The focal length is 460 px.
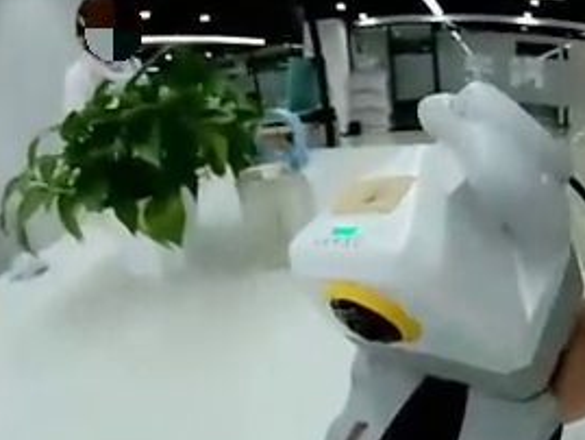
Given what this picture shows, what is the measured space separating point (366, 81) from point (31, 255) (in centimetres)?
530.7

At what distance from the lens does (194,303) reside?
56.4cm

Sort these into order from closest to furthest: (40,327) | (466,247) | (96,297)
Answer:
(466,247)
(40,327)
(96,297)

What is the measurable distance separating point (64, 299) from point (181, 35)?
5.05 metres

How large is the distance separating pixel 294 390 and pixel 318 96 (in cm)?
168.9

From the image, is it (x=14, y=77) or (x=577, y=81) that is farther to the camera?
(x=577, y=81)

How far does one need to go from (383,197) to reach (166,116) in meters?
0.51

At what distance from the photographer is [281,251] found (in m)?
0.65

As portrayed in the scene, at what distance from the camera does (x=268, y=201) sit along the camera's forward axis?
0.62m

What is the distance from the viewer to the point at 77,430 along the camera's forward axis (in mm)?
355

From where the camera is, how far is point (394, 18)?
17.771ft

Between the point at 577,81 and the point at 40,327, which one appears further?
the point at 577,81

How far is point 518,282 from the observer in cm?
10.7

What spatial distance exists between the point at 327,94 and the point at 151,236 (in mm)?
1483

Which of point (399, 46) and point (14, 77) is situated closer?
point (14, 77)

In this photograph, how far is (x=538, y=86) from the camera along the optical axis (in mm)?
5322

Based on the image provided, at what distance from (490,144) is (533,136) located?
1.2 centimetres

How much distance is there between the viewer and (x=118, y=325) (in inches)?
21.54

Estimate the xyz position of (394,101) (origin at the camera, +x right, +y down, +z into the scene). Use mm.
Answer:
(1236, -1571, 5676)

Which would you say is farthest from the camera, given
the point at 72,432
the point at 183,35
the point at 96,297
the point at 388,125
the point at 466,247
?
the point at 388,125

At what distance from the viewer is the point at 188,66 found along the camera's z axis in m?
0.63

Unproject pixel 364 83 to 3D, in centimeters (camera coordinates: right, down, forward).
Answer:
(85.0, -177.6, 566.3)

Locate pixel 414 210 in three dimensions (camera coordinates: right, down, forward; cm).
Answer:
(2.9, -0.3, 10.9)
